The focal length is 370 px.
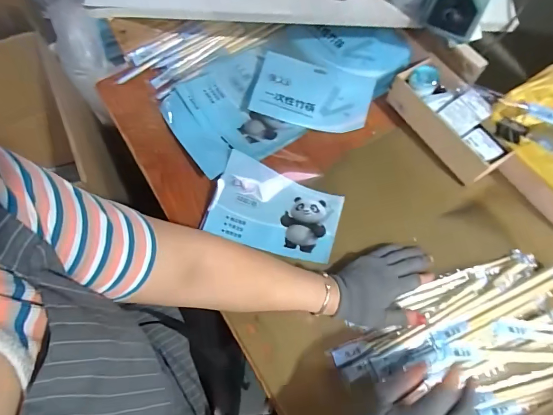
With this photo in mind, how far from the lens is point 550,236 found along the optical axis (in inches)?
22.08

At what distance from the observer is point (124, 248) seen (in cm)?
31.2

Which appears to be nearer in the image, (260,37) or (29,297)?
(29,297)

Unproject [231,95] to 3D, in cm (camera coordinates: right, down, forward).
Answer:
(-8.0, -19.7, 64.8)

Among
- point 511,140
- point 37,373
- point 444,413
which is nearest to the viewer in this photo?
point 37,373

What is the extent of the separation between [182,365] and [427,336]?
1.106 feet

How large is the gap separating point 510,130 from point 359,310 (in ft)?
1.16

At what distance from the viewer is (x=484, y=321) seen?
1.604ft

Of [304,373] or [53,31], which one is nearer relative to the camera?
[304,373]

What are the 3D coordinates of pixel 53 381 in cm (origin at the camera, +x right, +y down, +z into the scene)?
(-13.6, 10.6, 22.4)

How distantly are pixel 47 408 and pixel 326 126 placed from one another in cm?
52.6

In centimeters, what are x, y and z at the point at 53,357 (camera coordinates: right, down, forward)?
(-13.2, 8.9, 21.6)

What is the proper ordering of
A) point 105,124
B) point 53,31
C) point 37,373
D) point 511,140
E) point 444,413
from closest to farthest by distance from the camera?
1. point 37,373
2. point 444,413
3. point 511,140
4. point 105,124
5. point 53,31

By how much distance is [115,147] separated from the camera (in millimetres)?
932

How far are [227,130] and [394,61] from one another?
0.31 metres

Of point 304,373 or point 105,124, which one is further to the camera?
point 105,124

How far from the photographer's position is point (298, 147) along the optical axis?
619 mm

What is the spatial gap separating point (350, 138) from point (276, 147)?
0.12 m

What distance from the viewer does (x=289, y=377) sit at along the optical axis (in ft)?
1.58

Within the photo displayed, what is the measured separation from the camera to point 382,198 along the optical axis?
59.2cm

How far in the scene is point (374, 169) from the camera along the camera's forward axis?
23.81 inches

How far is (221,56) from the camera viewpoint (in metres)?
0.68

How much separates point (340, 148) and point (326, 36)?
0.22 m
